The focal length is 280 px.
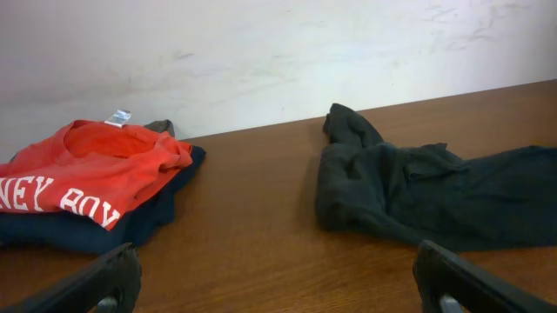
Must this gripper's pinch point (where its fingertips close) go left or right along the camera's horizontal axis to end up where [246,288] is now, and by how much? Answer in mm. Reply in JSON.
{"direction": "left", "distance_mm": 32}

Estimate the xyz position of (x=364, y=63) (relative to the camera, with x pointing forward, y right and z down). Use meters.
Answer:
(0.617, 0.186, -0.205)

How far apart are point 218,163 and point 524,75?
79.6 cm

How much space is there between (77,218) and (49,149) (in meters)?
0.17

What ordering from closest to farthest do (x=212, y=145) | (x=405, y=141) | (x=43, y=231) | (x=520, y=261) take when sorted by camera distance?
(x=520, y=261), (x=43, y=231), (x=405, y=141), (x=212, y=145)

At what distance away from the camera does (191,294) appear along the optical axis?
28.3cm

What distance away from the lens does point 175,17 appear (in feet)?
1.66

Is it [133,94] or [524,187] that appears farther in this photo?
[133,94]

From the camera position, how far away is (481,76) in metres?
0.69

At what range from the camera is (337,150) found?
42.5cm

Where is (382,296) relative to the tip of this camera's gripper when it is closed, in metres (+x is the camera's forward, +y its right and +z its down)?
(0.168, 0.098, 0.097)

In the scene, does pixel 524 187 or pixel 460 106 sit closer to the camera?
pixel 524 187

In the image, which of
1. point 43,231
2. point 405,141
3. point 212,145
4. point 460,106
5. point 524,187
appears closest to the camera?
point 43,231

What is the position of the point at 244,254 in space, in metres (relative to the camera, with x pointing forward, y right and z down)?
(0.322, -0.039, 0.111)

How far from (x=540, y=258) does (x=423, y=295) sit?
0.29 m

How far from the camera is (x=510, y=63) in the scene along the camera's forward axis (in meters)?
0.69

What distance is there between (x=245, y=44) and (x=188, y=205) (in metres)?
0.33

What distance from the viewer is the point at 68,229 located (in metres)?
0.31

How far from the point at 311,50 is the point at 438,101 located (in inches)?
13.32

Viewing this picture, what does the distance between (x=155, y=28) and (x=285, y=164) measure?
1.116 ft

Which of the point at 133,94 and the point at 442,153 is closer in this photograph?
the point at 442,153

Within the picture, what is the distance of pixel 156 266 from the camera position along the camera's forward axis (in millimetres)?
316

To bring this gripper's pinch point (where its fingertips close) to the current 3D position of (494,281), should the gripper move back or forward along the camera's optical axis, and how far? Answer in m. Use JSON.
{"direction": "back", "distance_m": 0.029}

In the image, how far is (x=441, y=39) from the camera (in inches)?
24.70

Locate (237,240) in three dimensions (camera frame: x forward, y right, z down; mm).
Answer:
(342, -51, 101)

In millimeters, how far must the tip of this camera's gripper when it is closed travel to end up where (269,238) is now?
253

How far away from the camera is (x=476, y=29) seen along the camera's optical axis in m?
0.63
